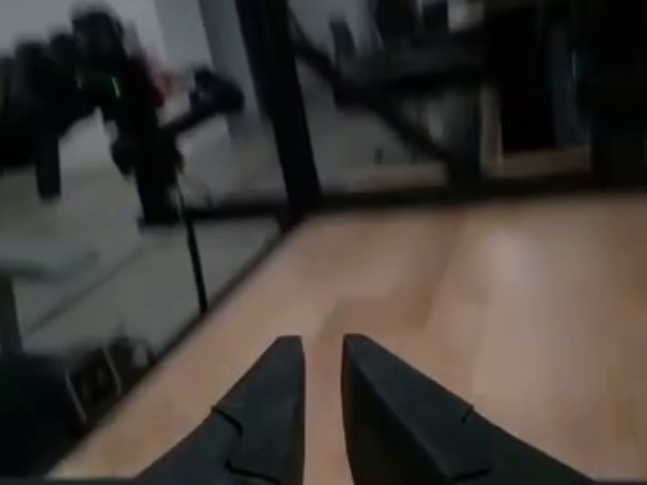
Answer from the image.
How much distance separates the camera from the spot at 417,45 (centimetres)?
111.0
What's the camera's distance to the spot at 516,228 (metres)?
0.610
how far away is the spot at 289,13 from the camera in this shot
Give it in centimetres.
68.9
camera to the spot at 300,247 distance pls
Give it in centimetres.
66.7
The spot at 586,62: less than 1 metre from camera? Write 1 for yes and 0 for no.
1
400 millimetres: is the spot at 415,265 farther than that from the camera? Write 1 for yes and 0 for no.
1
